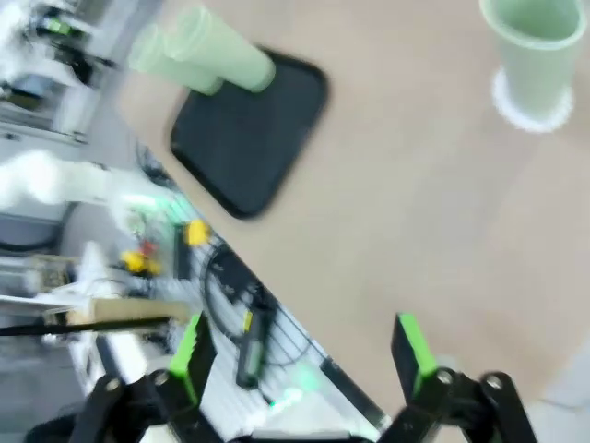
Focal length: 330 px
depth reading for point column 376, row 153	40.1 cm
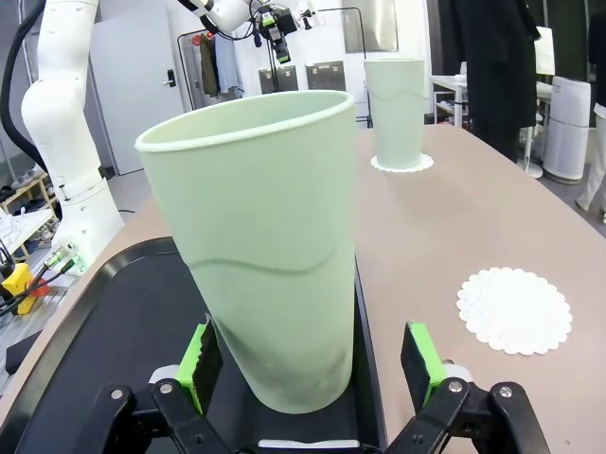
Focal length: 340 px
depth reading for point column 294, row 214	10.6 cm
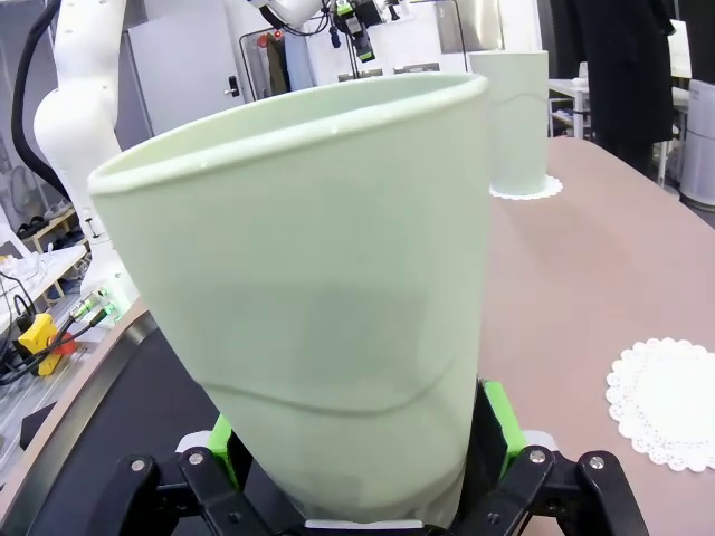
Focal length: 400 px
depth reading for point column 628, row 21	119.0 cm
